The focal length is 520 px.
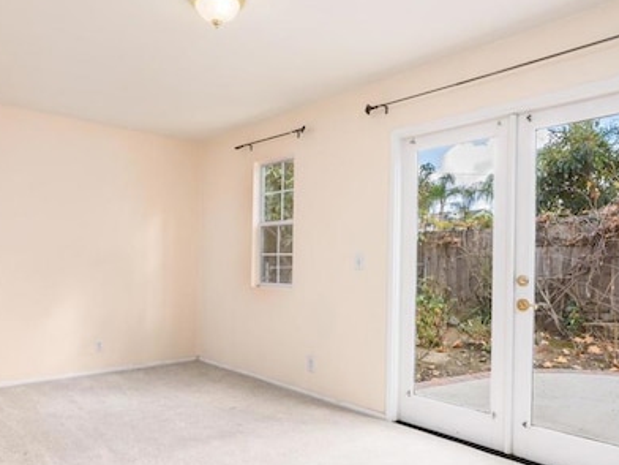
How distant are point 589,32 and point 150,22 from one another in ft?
7.83

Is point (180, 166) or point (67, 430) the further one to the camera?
point (180, 166)

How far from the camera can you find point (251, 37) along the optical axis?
3.20 meters

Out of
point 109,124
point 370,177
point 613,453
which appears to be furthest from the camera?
point 109,124

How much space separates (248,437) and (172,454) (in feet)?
1.78

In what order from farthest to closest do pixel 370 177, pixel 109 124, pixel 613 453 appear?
pixel 109 124 > pixel 370 177 > pixel 613 453

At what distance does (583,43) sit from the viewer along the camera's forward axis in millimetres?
3012

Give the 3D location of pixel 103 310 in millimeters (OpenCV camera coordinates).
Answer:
(-2058, 779, 4933)

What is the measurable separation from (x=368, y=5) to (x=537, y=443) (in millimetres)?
2612

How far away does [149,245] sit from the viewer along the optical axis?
17.6 feet

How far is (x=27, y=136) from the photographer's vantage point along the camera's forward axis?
14.7 feet

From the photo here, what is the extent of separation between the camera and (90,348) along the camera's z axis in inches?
190

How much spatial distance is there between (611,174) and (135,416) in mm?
3333

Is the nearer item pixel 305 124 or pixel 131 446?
pixel 131 446

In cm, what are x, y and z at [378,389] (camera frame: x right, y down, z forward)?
(50, 117, 384)

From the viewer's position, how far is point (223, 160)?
551 cm

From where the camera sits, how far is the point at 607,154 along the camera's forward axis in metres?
2.97

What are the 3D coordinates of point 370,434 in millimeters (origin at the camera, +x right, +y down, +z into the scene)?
(396, 1345, 3433)

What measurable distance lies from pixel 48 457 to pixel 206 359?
9.32 feet

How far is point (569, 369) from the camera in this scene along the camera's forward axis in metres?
3.02

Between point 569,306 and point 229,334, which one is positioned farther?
point 229,334

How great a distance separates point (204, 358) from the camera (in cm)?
560

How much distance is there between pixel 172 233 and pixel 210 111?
1.52 meters
